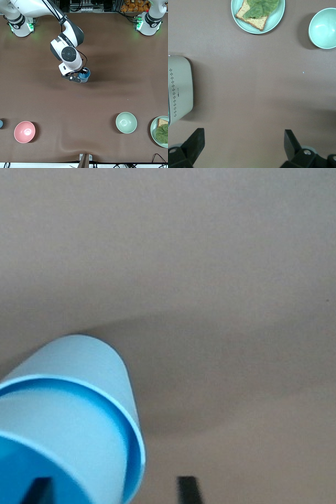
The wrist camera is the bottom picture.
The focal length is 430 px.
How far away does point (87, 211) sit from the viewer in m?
0.22

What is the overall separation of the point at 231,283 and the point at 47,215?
102mm

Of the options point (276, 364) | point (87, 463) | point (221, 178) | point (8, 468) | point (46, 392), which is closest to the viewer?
point (87, 463)

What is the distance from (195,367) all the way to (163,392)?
0.079 ft

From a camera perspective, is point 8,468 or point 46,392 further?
point 8,468

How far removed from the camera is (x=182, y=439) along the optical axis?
0.26 m

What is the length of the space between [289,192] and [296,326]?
72 millimetres

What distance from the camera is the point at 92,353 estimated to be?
20.8 centimetres

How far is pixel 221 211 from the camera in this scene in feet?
0.72

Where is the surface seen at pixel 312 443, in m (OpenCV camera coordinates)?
(0.088, 0.066, 0.265)

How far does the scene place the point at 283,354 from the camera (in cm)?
24.6

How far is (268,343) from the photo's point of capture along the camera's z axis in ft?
0.80

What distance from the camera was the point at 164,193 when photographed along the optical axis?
215 millimetres

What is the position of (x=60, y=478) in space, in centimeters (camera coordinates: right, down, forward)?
(-4.9, 6.4, 18.8)

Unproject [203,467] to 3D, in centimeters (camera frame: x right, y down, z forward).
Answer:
(2.2, 8.2, 26.7)

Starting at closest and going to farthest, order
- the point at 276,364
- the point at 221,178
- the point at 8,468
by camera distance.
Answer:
the point at 8,468, the point at 221,178, the point at 276,364

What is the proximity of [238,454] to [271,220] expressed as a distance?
14.0cm

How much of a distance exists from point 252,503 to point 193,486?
0.15 m

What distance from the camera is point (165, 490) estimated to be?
0.891ft

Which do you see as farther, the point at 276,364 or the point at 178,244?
the point at 276,364

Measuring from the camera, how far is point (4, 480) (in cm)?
18.6

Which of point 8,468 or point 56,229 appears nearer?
point 8,468

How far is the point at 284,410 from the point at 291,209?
11.5cm
